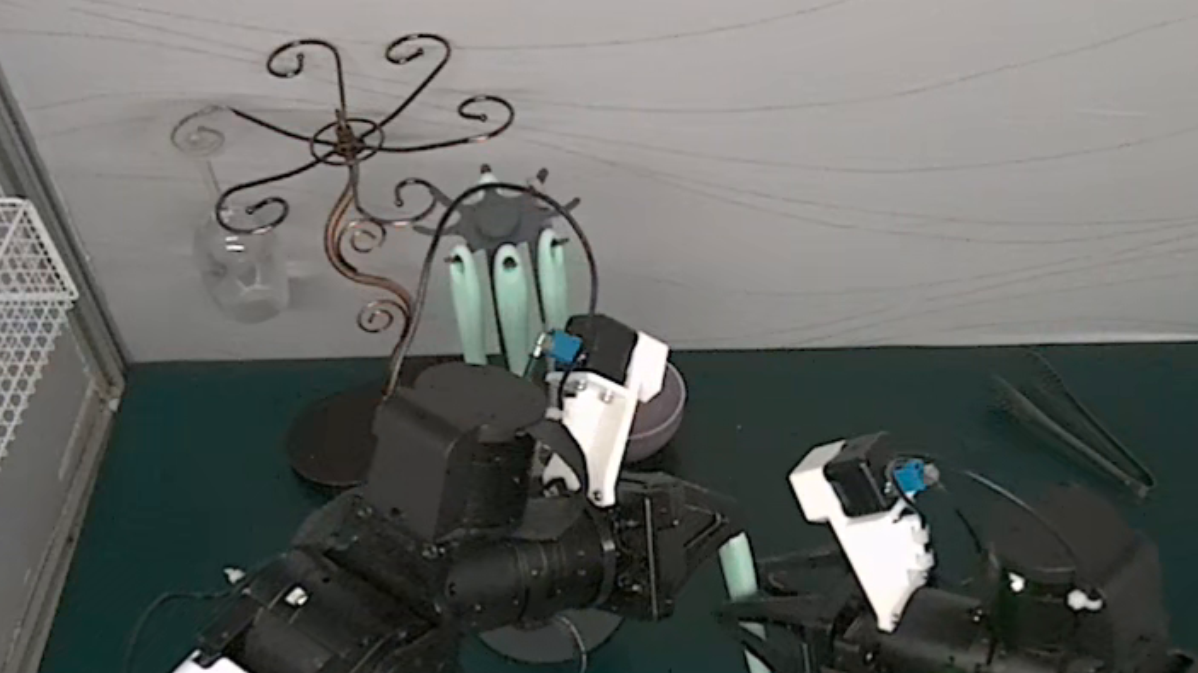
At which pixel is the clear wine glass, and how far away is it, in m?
(234, 263), 1.007 m
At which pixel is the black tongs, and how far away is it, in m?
(1108, 457), 1.159 m
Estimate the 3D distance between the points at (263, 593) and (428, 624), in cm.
6.8
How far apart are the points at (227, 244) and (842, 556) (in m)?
0.62
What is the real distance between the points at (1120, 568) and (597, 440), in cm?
25.1
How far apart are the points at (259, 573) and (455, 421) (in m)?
0.10
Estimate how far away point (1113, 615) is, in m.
0.52
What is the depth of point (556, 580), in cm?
58.9
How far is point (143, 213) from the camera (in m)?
1.12
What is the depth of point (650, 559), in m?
0.59
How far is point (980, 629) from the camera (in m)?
0.61
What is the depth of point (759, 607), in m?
0.65
